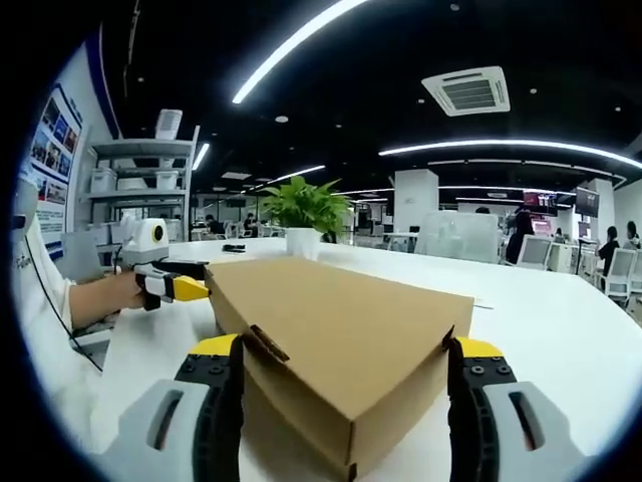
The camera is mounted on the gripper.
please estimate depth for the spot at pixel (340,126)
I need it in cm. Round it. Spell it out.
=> three hundred twenty-five centimetres
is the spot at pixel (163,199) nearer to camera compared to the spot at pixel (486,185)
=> yes
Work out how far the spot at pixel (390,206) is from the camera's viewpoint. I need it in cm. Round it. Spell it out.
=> five hundred twenty-six centimetres
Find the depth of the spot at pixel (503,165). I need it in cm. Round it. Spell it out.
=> three hundred sixty-seven centimetres
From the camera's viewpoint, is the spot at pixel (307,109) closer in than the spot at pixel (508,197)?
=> yes
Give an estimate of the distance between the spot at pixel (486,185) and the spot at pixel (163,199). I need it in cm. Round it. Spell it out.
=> six hundred seventy centimetres
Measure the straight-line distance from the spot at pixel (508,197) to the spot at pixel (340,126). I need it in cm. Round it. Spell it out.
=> four hundred ninety-two centimetres
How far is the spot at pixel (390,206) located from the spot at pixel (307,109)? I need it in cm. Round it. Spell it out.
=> three hundred twenty-nine centimetres
